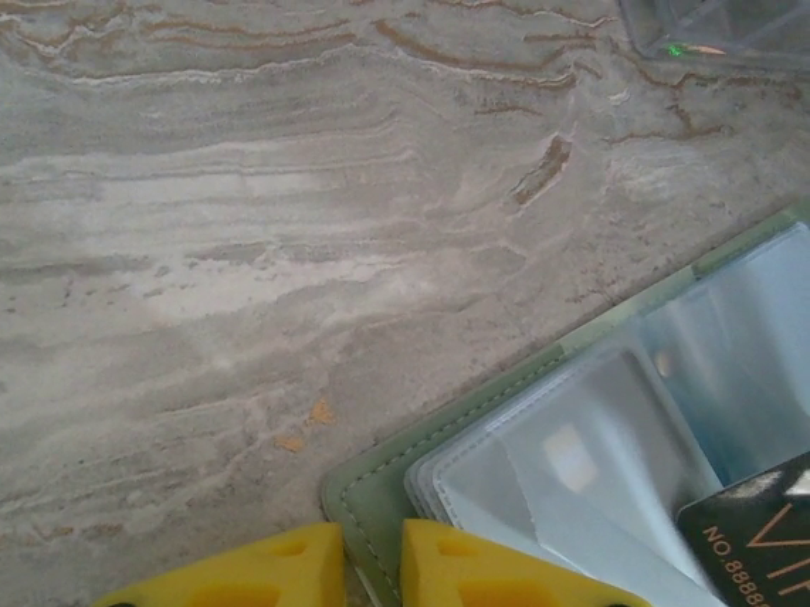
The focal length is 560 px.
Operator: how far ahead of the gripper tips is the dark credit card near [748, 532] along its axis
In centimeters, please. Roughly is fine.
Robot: The approach-axis offset between the TCP and the dark credit card near [748, 532] is 1 centimetre.
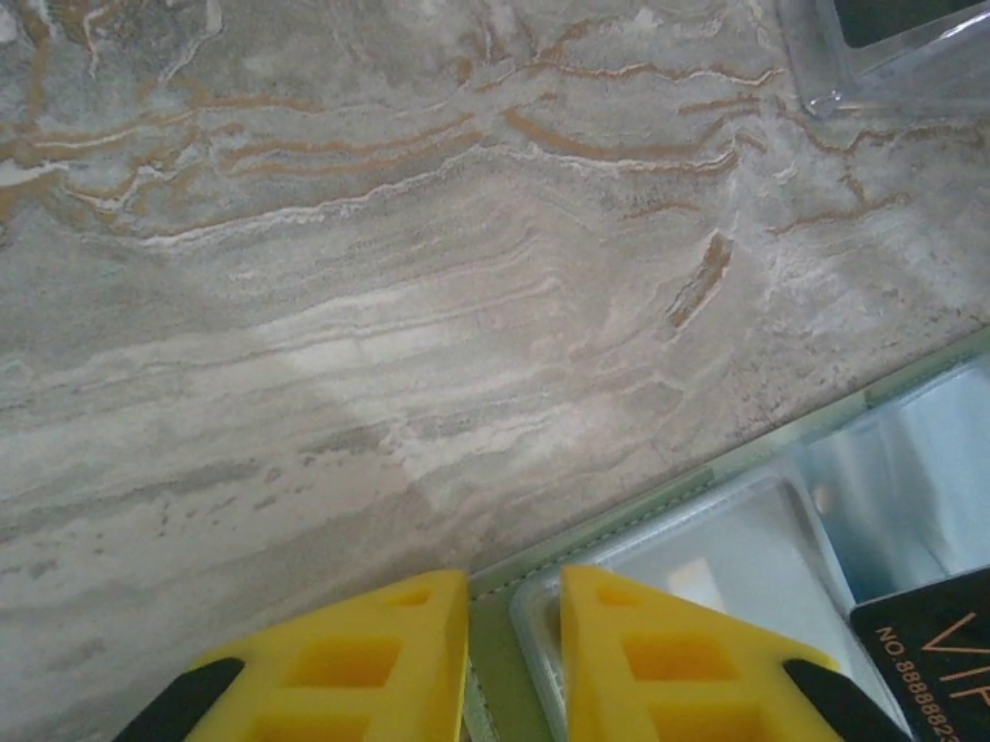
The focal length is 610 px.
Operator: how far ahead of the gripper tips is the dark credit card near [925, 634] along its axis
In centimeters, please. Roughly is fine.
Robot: The approach-axis offset between the TCP and the dark credit card near [925, 634] is 1 centimetre.
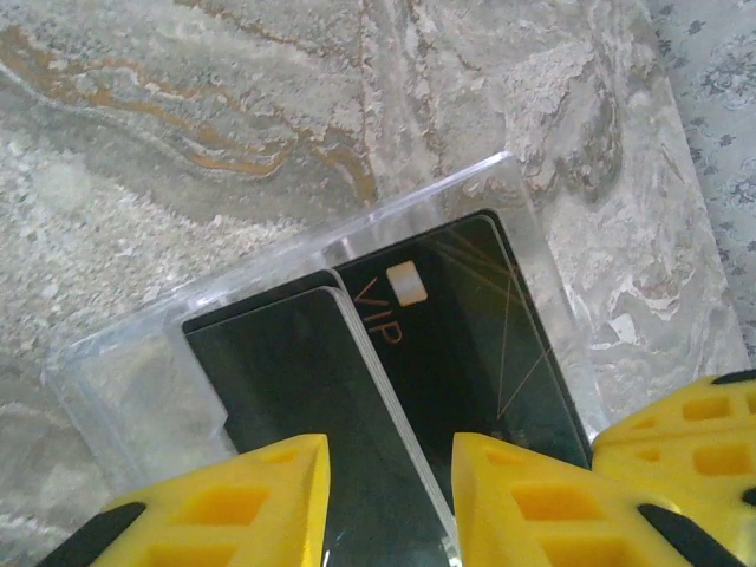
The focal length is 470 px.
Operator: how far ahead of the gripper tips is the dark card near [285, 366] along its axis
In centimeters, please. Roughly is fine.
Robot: The approach-axis offset between the TCP and the dark card near [285, 366] is 2 centimetres.
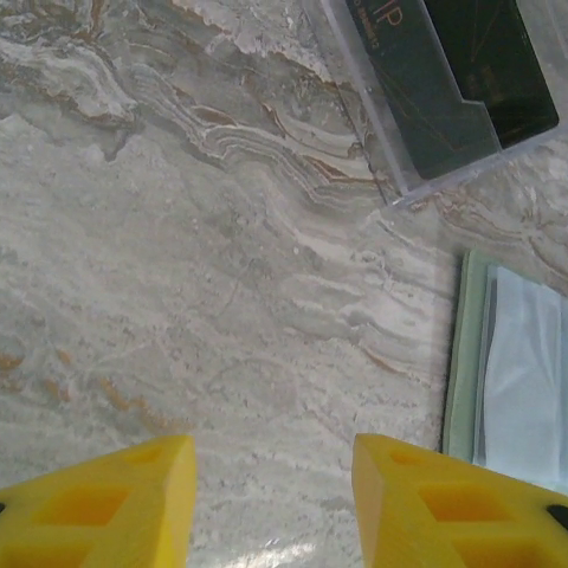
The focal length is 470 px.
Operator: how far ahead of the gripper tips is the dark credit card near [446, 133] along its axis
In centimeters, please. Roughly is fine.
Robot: The approach-axis offset between the TCP and the dark credit card near [446, 133] is 13 centimetres.
